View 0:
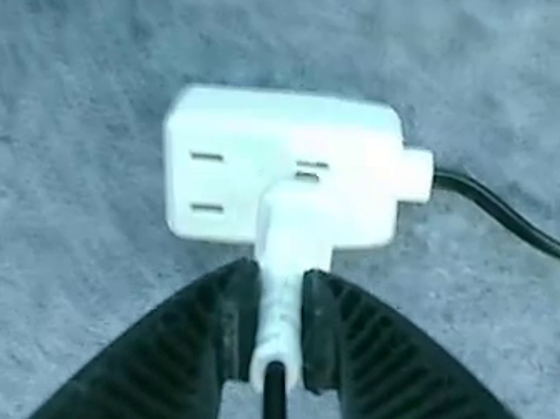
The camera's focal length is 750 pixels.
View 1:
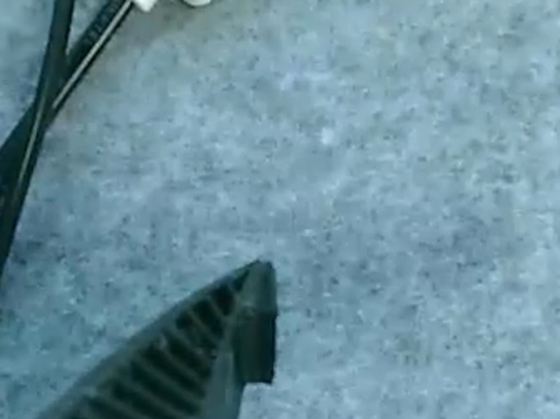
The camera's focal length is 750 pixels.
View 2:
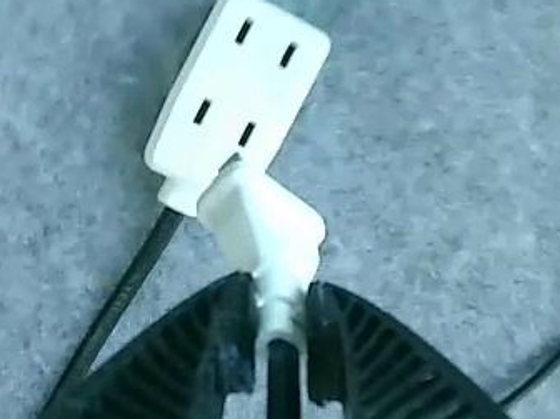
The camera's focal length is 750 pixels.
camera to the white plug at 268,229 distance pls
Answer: About 13.8 cm
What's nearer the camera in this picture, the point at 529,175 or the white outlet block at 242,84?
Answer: The white outlet block at 242,84
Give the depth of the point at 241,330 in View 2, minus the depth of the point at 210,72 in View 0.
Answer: -4.7 cm
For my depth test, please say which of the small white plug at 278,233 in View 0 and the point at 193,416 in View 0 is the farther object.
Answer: The small white plug at 278,233 in View 0
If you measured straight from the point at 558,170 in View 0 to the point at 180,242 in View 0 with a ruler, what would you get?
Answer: About 9.0 cm
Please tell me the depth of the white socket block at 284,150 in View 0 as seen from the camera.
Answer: About 14.9 cm
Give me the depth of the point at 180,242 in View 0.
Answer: About 18.5 cm
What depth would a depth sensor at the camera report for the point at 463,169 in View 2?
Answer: About 20.8 cm
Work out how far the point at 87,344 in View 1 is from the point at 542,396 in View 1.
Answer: About 8.8 cm
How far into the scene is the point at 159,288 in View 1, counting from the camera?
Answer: About 15.0 cm
